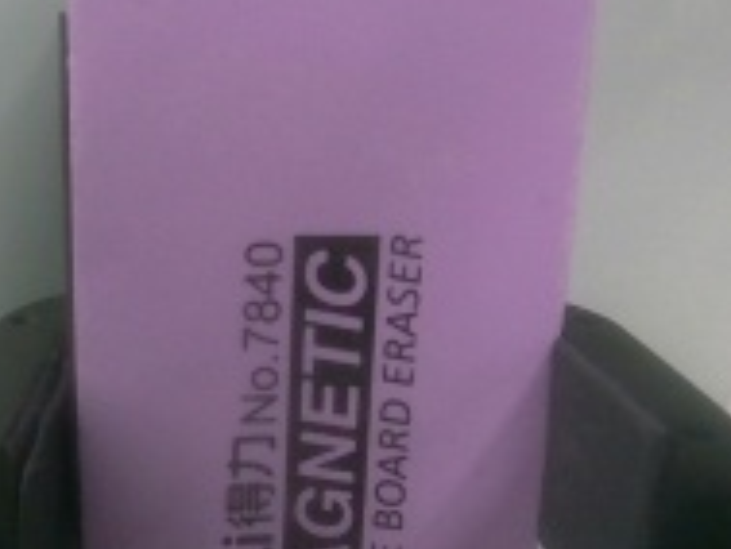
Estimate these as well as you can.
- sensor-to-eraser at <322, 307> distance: 78 mm
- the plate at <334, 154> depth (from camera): Can't see any plate
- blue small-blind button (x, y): No blue small-blind button in view
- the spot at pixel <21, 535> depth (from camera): 63 mm
